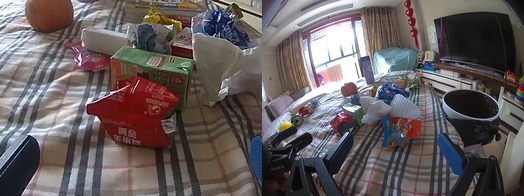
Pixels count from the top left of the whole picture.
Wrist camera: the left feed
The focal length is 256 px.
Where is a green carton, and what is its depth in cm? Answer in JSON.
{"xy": [151, 69], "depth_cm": 26.0}
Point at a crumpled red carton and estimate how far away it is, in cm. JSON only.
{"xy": [135, 117], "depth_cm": 21.1}
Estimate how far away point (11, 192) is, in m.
0.076
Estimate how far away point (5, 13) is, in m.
0.511
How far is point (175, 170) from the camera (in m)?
0.198
